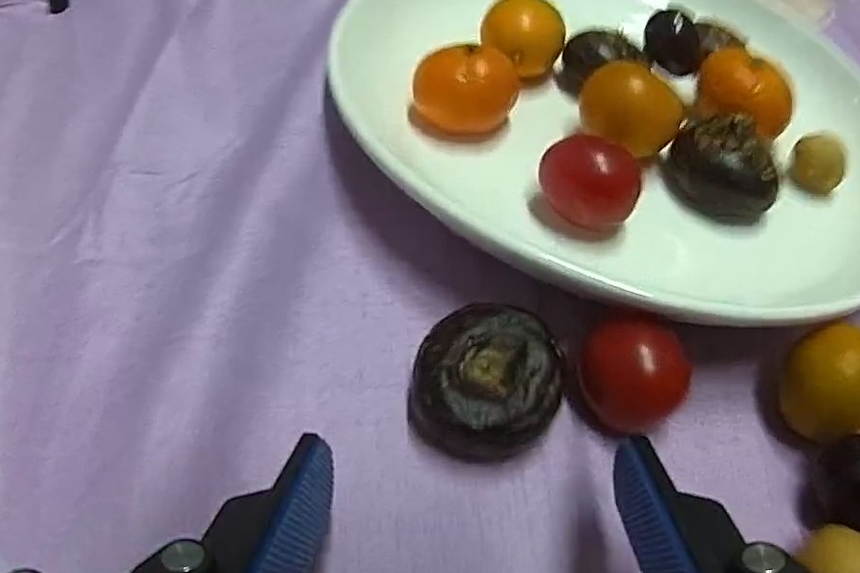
<question>If fog creeps into the image from the bottom edge, which of the dark fruit near (x=483, y=395) or the orange fruit near (x=627, y=106) is swallowed first?</question>
<answer>The dark fruit.</answer>
<question>If I tell you to grab whichever is farther left in the image, which do you take, the orange fruit near (x=627, y=106) or the dark fruit near (x=483, y=395)?</question>
<answer>The dark fruit.</answer>
<question>Suppose the orange fruit near (x=627, y=106) leans over sideways onto the dark fruit near (x=483, y=395). Which side of the orange fruit near (x=627, y=106) should be propped, right or left, camera's view?</question>
<answer>Left.</answer>
<question>Want the white plate near (x=818, y=257) closer to the image centre? Push it from which side, left or right?</question>
<answer>Right.</answer>
